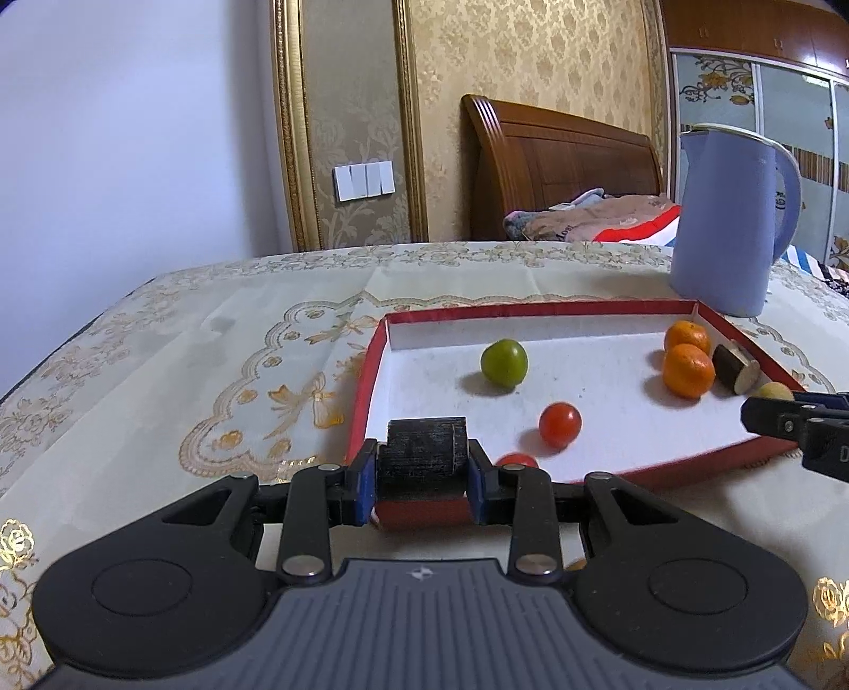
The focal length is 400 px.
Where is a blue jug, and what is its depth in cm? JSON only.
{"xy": [729, 243], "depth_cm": 35.5}
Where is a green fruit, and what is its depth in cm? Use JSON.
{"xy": [505, 358], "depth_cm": 27.3}
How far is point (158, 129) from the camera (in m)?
0.634
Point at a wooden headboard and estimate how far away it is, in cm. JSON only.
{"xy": [537, 159], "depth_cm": 127.4}
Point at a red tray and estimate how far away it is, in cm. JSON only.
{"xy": [594, 355], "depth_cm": 31.4}
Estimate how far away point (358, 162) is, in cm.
91.8
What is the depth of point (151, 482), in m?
0.210
